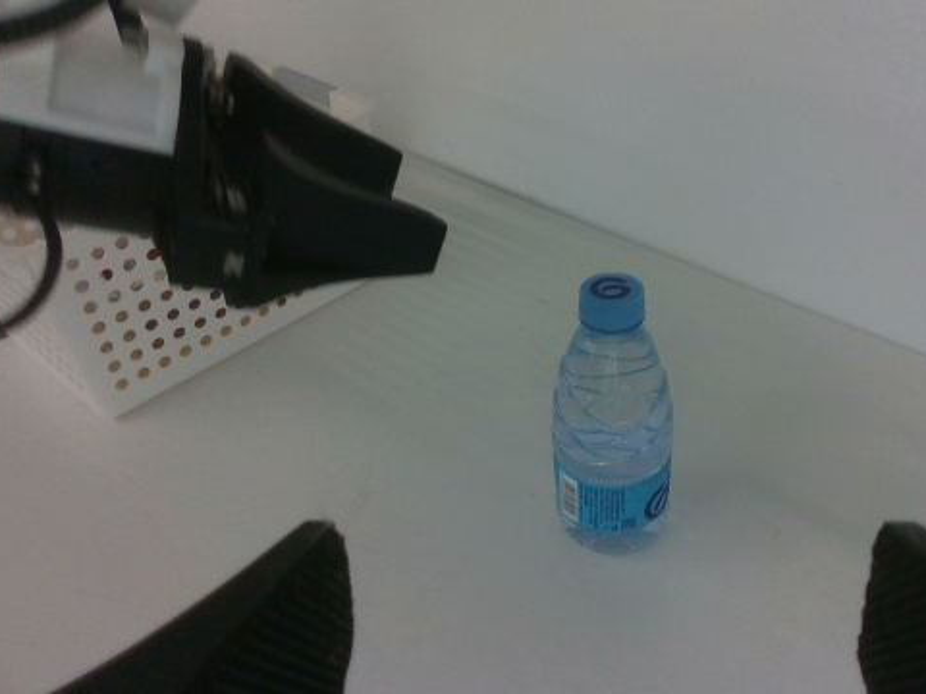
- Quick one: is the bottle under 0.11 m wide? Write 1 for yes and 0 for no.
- 1
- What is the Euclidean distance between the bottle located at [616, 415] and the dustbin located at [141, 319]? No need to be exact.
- 0.32 m
